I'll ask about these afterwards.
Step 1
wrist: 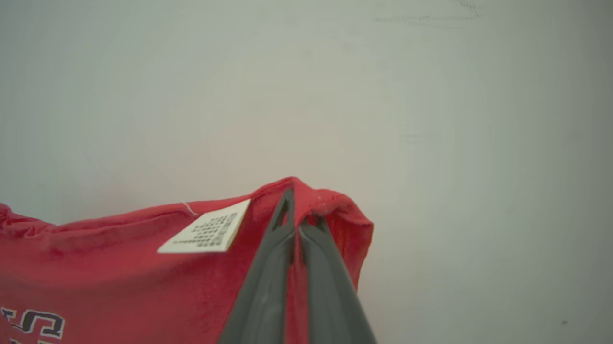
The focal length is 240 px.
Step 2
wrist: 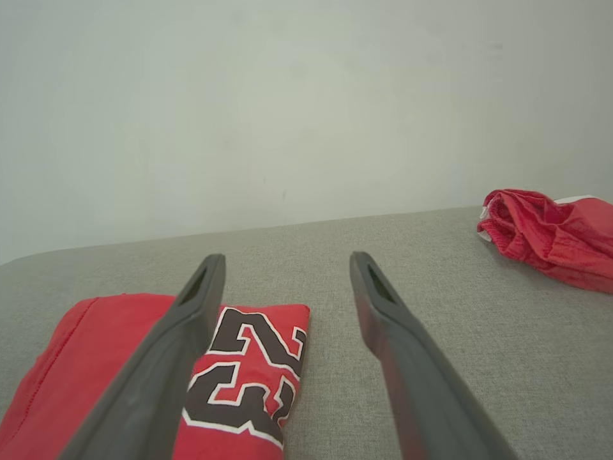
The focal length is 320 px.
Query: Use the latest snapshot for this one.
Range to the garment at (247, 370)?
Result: Approximately 19.6cm.
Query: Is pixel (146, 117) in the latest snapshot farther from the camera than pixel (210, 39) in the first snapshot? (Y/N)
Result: Y.
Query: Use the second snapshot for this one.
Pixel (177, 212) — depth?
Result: Approximately 68.8cm.
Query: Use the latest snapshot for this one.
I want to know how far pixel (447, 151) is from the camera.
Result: Approximately 58.4cm.
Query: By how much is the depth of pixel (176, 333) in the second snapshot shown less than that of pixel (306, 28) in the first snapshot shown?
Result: 20.2cm.
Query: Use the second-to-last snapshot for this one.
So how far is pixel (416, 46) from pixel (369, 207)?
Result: Approximately 18.4cm.
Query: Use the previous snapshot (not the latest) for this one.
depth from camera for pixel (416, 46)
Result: Approximately 25.3cm.
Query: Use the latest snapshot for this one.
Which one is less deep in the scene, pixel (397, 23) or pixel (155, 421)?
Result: Pixel (155, 421).
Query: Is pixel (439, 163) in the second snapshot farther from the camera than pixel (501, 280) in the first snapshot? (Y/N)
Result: Y.
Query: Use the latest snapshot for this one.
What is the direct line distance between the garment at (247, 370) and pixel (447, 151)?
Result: Approximately 53.8cm.
